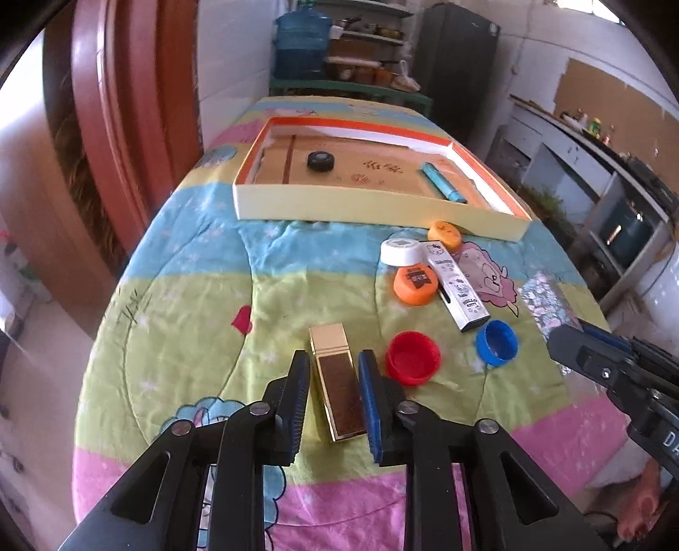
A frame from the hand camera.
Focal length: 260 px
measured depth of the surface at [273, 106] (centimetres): 52
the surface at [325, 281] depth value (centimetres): 17
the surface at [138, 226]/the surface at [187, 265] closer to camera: surface at [187, 265]
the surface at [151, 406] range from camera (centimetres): 11
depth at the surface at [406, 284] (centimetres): 17
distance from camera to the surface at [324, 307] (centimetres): 16
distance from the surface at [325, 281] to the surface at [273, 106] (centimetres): 58
